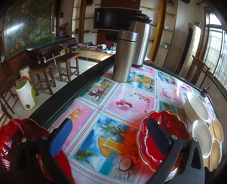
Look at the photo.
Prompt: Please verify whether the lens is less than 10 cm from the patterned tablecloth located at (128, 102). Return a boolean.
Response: False

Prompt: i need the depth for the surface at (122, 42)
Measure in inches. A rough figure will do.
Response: 9 in

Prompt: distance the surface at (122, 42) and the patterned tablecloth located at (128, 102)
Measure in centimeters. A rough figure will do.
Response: 18 cm

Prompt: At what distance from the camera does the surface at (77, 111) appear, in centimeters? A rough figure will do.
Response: 20 cm

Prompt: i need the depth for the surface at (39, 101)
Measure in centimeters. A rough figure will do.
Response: 99 cm

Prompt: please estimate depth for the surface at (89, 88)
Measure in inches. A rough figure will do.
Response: 11 in

